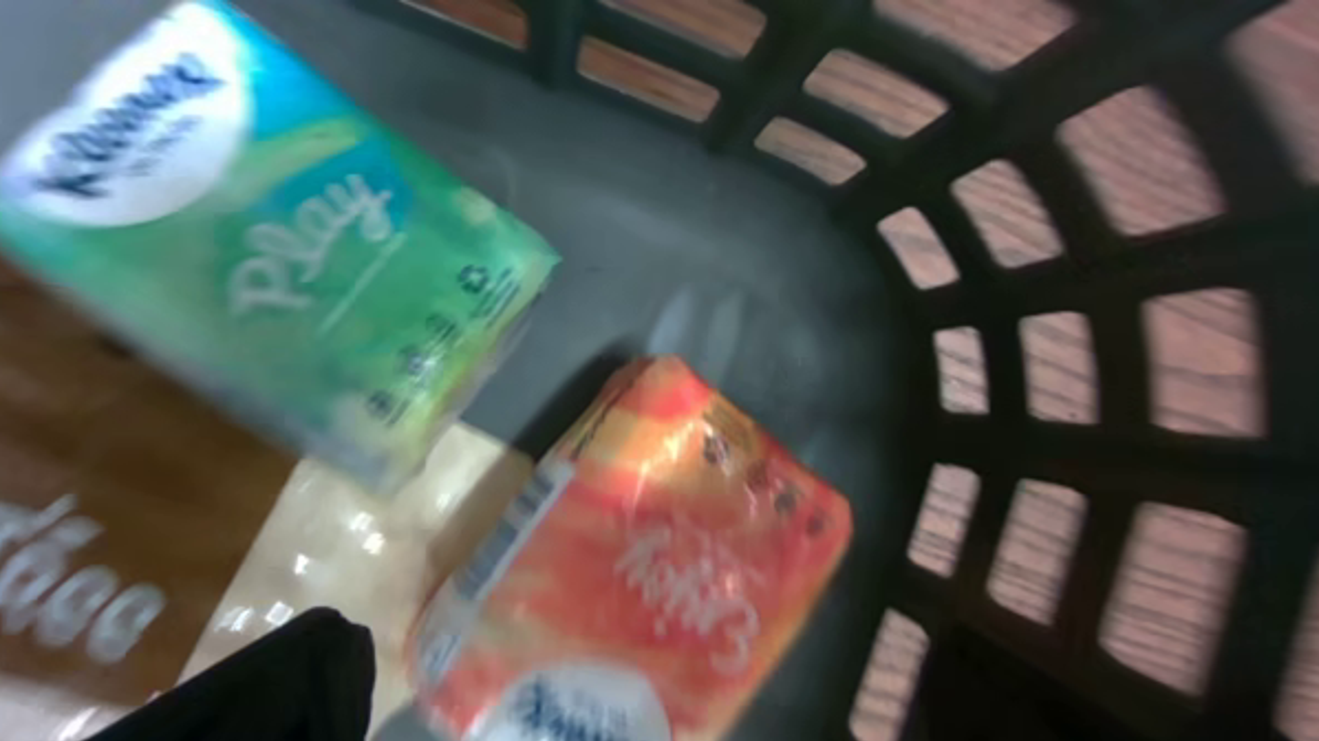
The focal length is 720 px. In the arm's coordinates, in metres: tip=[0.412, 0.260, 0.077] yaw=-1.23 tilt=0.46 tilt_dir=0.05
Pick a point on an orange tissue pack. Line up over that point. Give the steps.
Orange tissue pack: pixel (638, 585)
Spot straight below the gripper: (610, 590)
Gap right in the picture ~ 0.005 m
Gap up in the picture ~ 0.000 m
Picture right, in the arm's axes = (cos(yaw), sin(yaw)) = (cos(-1.23), sin(-1.23)) = (0.334, -0.942)
Picture up, in the arm's axes = (-sin(yaw), cos(yaw)) = (0.942, 0.334)
Move = gap right * picture right + gap up * picture up = 0.005 * (0.334, -0.942) + 0.000 * (0.942, 0.334) = (0.002, -0.005) m
Target = tip + move = (0.412, 0.260) + (0.002, -0.005) = (0.414, 0.255) m
Length of the move = sqrt(0.002**2 + (-0.005)**2) = 0.005 m
Lined up before the move (within 0.02 m)? 0.005 < 0.02, so yes
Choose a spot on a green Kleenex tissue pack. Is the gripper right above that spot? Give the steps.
Green Kleenex tissue pack: pixel (263, 243)
Spot straight below the gripper: (610, 590)
Gap right in the picture ~ -0.056 m
Gap up in the picture ~ 0.057 m
Picture right, in the arm's axes = (cos(yaw), sin(yaw)) = (cos(-1.23), sin(-1.23)) = (0.334, -0.942)
Picture up, in the arm's axes = (-sin(yaw), cos(yaw)) = (0.942, 0.334)
Move = gap right * picture right + gap up * picture up = -0.056 * (0.334, -0.942) + 0.057 * (0.942, 0.334) = (0.035, 0.072) m
Target = tip + move = (0.412, 0.260) + (0.035, 0.072) = (0.447, 0.332) m
Length of the move = sqrt(0.035**2 + 0.072**2) = 0.080 m
Lined up (within 0.02 m)? 0.080 >= 0.02, so no
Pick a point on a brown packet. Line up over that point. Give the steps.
Brown packet: pixel (43, 576)
Spot straight below the gripper: (610, 590)
Gap right in the picture ~ -0.091 m
Gap up in the picture ~ 0.004 m
Picture right, in the arm's axes = (cos(yaw), sin(yaw)) = (cos(-1.23), sin(-1.23)) = (0.334, -0.942)
Picture up, in the arm's axes = (-sin(yaw), cos(yaw)) = (0.942, 0.334)
Move = gap right * picture right + gap up * picture up = -0.091 * (0.334, -0.942) + 0.004 * (0.942, 0.334) = (-0.027, 0.087) m
Target = tip + move = (0.412, 0.260) + (-0.027, 0.087) = (0.385, 0.347) m
Length of the move = sqrt((-0.027)**2 + 0.087**2) = 0.091 m
Lined up before the move (within 0.02 m)? 0.091 >= 0.02, so no
